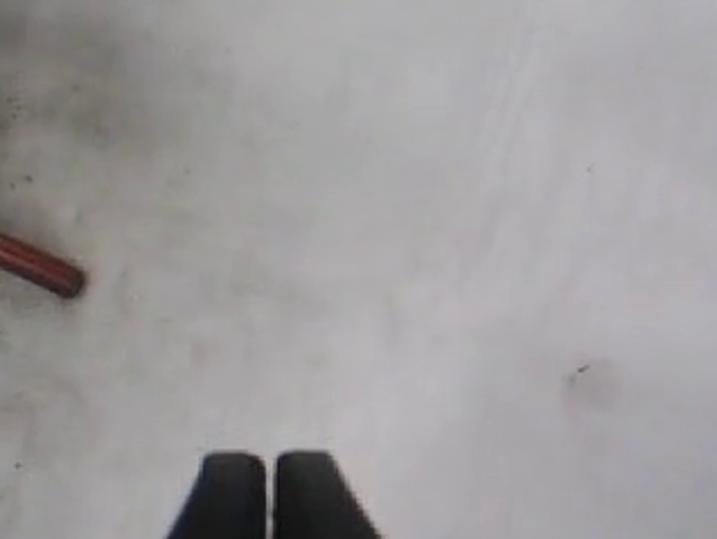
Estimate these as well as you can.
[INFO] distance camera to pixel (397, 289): 324 millimetres
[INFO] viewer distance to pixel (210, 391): 319 millimetres
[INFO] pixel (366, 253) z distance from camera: 326 millimetres
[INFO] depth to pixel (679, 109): 335 millimetres
